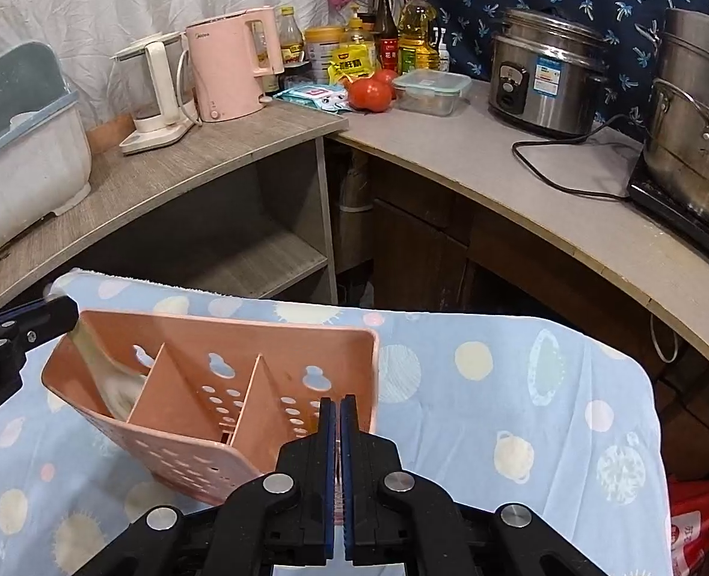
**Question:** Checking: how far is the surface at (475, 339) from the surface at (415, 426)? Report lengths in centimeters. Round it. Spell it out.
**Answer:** Ten centimetres

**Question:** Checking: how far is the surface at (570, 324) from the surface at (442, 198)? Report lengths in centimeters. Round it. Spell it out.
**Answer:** Thirty-three centimetres

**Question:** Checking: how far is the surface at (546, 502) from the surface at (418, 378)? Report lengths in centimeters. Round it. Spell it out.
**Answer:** Fifteen centimetres

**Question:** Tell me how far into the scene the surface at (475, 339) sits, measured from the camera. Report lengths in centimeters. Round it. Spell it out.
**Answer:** Thirty-one centimetres

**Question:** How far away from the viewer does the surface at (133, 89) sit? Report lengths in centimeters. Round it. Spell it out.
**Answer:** Sixty-three centimetres

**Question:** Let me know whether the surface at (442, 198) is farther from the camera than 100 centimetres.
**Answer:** Nope

